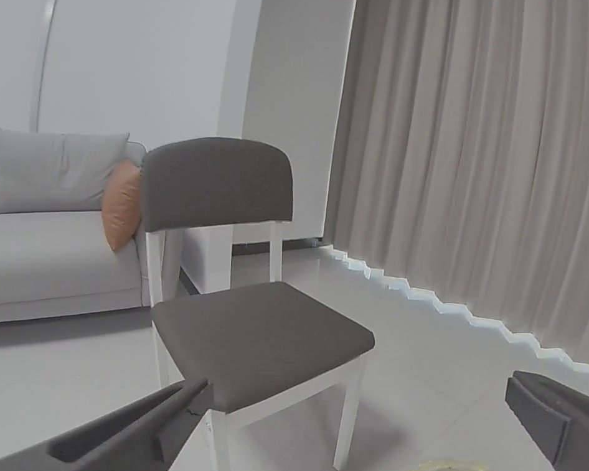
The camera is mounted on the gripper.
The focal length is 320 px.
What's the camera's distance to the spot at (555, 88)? Around 115.1 centimeters.
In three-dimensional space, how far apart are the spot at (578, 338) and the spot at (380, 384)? Around 102.4 centimeters.
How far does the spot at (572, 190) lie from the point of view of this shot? Around 116.6 centimeters.
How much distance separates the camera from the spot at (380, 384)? Around 111.6 centimeters.
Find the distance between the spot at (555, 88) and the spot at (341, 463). Around 179.8 centimeters.
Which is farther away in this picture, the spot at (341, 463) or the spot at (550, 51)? The spot at (550, 51).
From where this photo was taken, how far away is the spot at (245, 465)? Around 76.7 centimeters.
